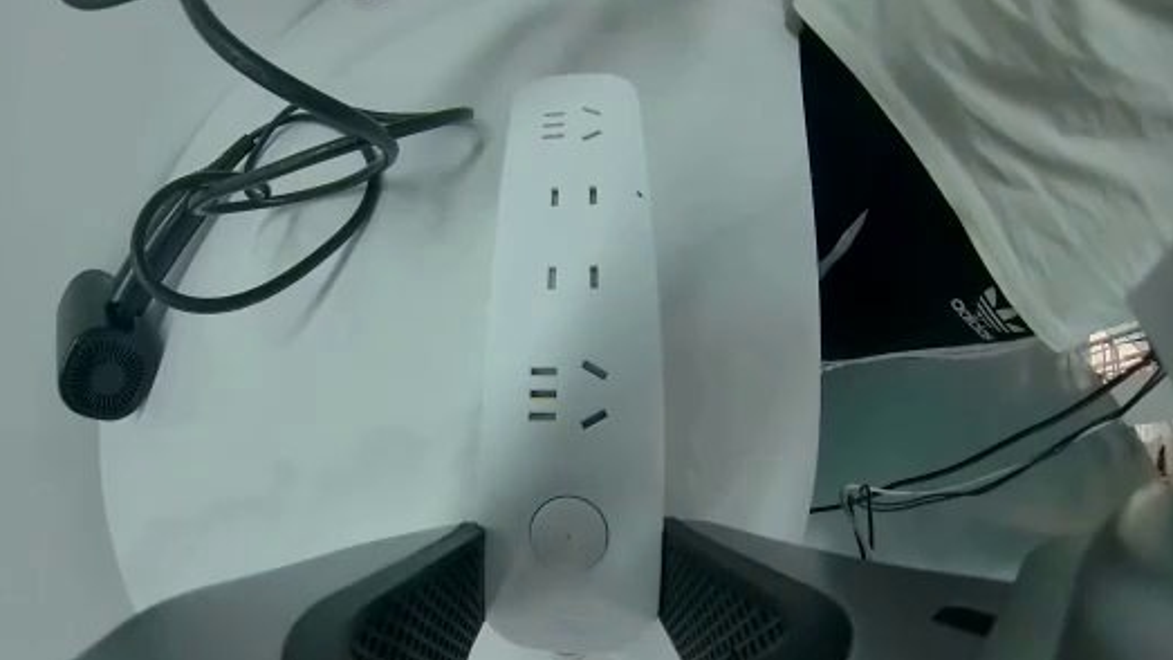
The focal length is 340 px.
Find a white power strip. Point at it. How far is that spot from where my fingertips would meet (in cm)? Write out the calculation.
Where the fingertips would meet: pixel (591, 509), depth ≈ 11.0 cm
White power strip: pixel (570, 450), depth ≈ 9.4 cm
Forward = object depth − fingertip depth = 9.4 − 11.0 = -1.6 cm
Right of the fingertips ≈ -0.7 cm
Down from the fingertips ≈ -2.6 cm
Distance = √(forward² + right² + down²) = √((-1.6)² + (-0.7)² + (-2.6)²) = 3.1 cm
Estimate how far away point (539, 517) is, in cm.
9.1
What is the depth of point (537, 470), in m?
0.094
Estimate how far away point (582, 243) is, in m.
0.100
